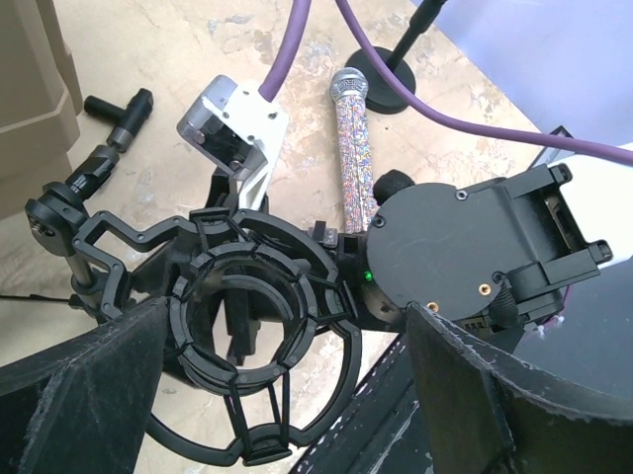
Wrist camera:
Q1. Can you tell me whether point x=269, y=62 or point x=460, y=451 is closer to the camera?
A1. point x=460, y=451

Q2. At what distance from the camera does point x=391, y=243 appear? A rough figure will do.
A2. 191 millimeters

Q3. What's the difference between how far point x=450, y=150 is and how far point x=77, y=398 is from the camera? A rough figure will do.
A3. 540 millimeters

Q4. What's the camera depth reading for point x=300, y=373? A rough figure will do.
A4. 455 millimeters

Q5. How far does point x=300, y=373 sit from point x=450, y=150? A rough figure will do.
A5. 387 millimeters

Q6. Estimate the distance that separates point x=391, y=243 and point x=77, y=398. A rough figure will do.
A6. 137 millimeters

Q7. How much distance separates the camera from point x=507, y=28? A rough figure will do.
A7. 669 millimeters

